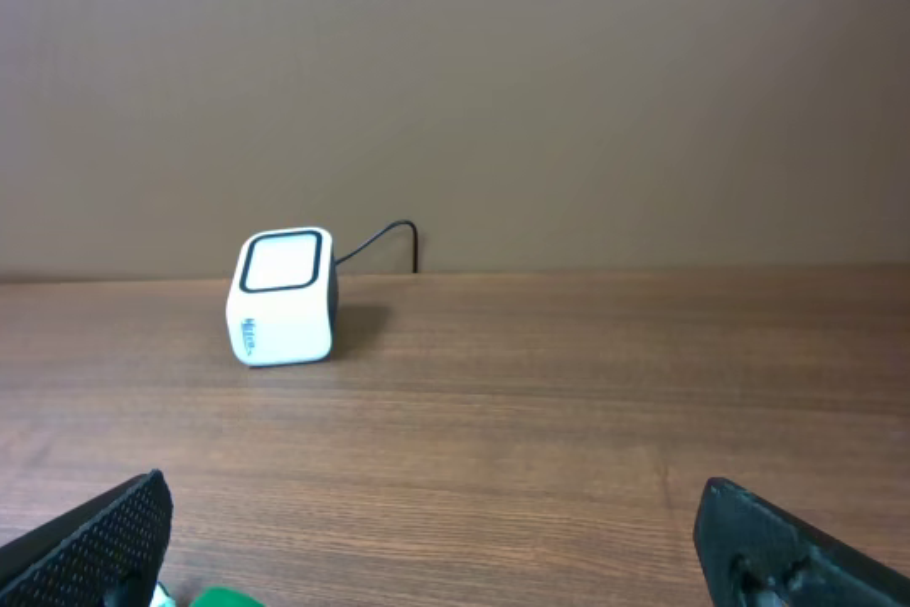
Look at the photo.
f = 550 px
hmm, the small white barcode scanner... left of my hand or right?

left

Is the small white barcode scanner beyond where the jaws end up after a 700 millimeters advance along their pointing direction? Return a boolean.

false

